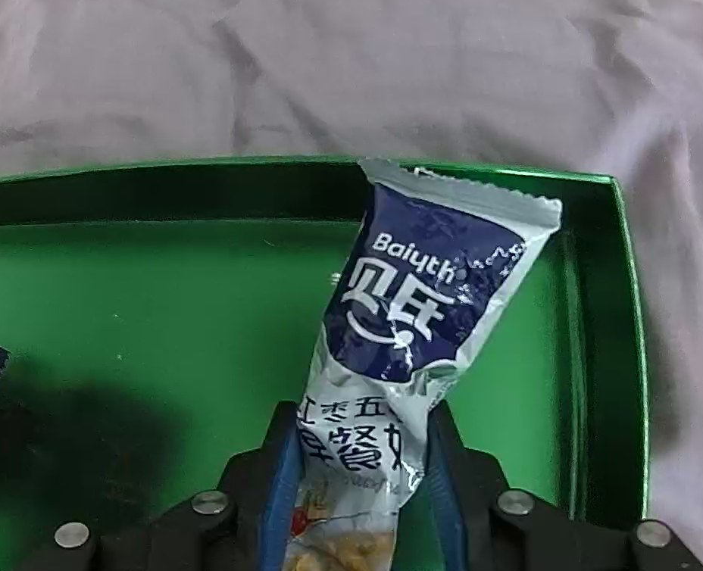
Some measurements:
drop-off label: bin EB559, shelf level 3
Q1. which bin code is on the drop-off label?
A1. EB559

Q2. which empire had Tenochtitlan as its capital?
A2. The Aztec Empire

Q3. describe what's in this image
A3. A gripper with black and blue fingers is around a blue and white Baiyth snack packet over a shiny green tray, which sits on a wrinkled greyish cloth.

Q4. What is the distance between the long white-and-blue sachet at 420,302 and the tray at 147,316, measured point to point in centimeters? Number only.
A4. 8.9

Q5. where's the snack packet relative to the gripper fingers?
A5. The packet is between the two gripper fingers, over the green tray.

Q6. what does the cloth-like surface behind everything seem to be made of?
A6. It looks like a wrinkled, soft fabric such as a bedsheet.

